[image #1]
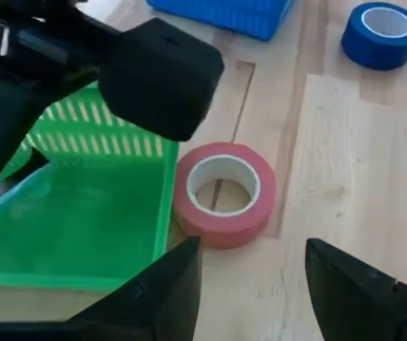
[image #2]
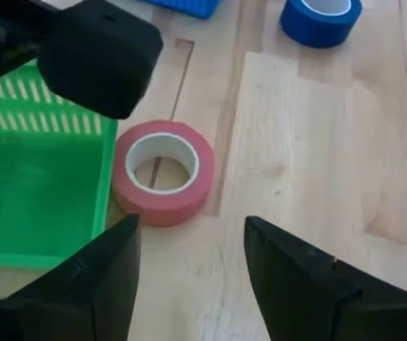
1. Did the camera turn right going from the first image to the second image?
Yes
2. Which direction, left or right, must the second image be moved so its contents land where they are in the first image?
Right
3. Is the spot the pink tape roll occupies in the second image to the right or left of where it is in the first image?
Left
